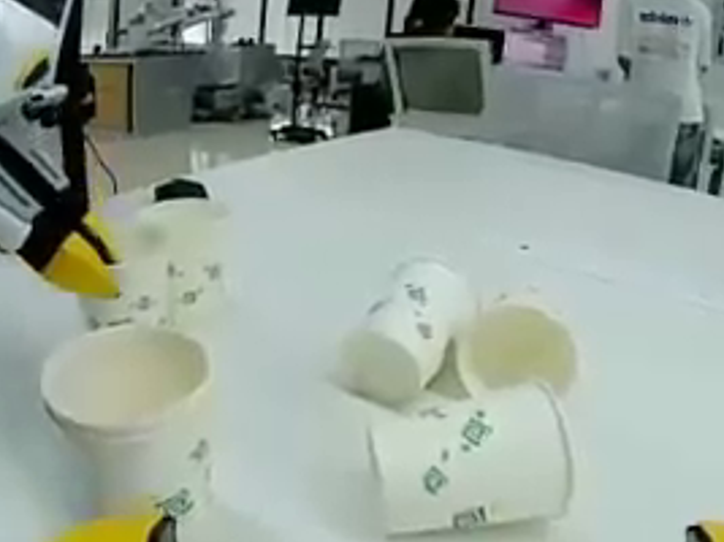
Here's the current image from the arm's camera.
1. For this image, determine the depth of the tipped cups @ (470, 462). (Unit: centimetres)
Somewhere near 23.3 centimetres.
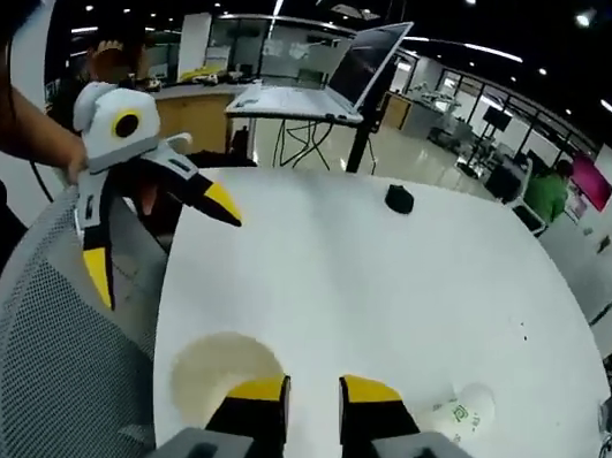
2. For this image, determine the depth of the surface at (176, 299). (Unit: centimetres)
Somewhere near 25.9 centimetres.
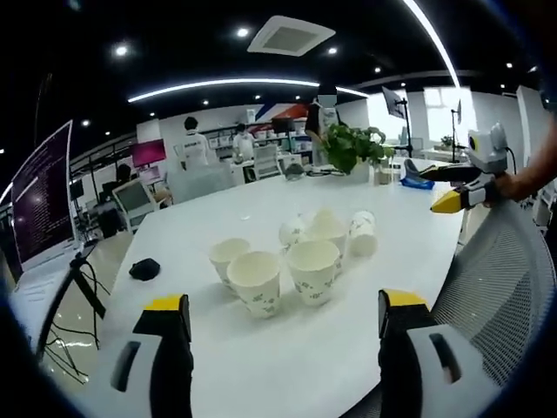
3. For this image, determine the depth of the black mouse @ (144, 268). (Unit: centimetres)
Somewhere near 33.9 centimetres.
